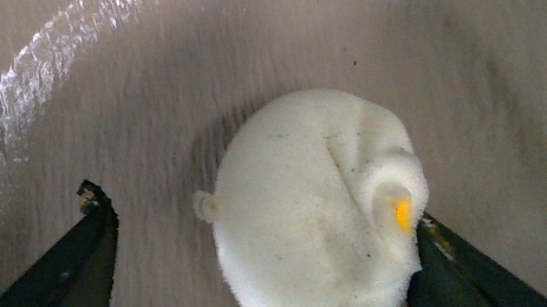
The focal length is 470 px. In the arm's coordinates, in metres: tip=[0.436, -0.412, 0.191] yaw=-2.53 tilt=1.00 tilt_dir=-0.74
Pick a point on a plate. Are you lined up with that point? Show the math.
Plate: at (184, 17)
Where the gripper would land if it went straight down: (247, 215)
Gap right in the image ≈ -0.022 m
Gap up in the image ≈ 0.069 m
Image right, in the arm's axes = (cos(yaw), sin(yaw)) = (cos(-2.53), sin(-2.53)) = (-0.819, -0.574)
Image up, in the arm's axes = (-sin(yaw), cos(yaw)) = (0.574, -0.819)
Move = gap right × image right + gap up × image up = -0.022 × (-0.819, -0.574) + 0.069 × (0.574, -0.819) = (0.058, -0.044) m
Target = tip + move = (0.436, -0.412) + (0.058, -0.044) = (0.494, -0.456) m
Length of the move = √(0.058² + (-0.044)²) = 0.073 m
Lined up (within 0.02 m)? 0.073 ≥ 0.02, so no
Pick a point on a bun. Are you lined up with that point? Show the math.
Bun: at (319, 229)
Where the gripper would land if it went straight down: (247, 215)
Gap right in the image ≈ 0.016 m
Gap up in the image ≈ -0.005 m
Image right, in the arm's axes = (cos(yaw), sin(yaw)) = (cos(-2.53), sin(-2.53)) = (-0.819, -0.574)
Image up, in the arm's axes = (-sin(yaw), cos(yaw)) = (0.574, -0.819)
Move = gap right × image right + gap up × image up = 0.016 × (-0.819, -0.574) + (-0.005) × (0.574, -0.819) = (-0.016, -0.005) m
Target = tip + move = (0.436, -0.412) + (-0.016, -0.005) = (0.420, -0.417) m
Length of the move = √((-0.016)² + (-0.005)²) = 0.017 m
Lined up (within 0.02 m)? 0.017 < 0.02, so yes
